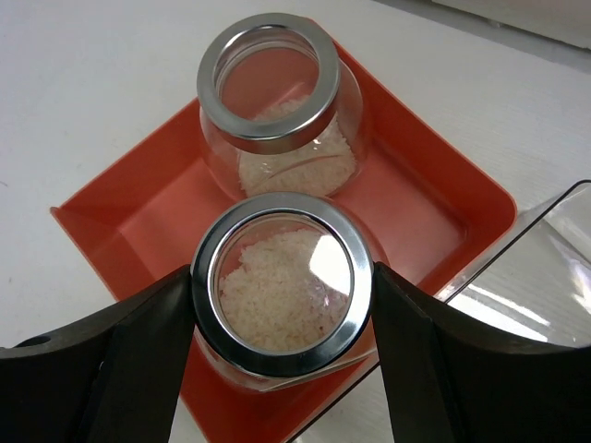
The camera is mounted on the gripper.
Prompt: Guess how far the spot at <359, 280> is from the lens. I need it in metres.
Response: 0.140 m.

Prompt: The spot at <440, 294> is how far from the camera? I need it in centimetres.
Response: 19.8 cm.

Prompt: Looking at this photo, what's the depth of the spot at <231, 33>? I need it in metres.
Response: 0.176 m.

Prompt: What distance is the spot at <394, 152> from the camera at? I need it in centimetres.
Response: 25.6 cm.

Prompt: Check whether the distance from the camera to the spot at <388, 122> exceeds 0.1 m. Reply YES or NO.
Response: YES.

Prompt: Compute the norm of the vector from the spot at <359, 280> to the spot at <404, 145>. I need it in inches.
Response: 5.2 in.

